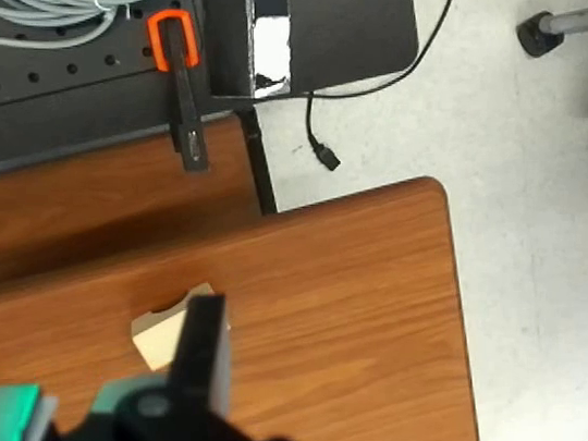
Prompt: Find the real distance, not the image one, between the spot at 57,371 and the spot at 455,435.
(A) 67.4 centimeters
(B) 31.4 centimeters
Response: (B) 31.4 centimeters

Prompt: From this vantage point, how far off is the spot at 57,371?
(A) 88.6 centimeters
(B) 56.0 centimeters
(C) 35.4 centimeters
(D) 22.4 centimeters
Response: (B) 56.0 centimeters

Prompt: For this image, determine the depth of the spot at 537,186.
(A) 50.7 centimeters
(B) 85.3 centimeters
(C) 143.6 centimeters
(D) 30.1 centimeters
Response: (C) 143.6 centimeters

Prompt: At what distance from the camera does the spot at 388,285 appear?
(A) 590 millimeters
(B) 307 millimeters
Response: (A) 590 millimeters

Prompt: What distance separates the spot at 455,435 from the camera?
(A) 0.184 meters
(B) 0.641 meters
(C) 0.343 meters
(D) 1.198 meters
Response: (B) 0.641 meters

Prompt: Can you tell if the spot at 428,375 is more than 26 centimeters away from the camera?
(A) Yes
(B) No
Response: (A) Yes

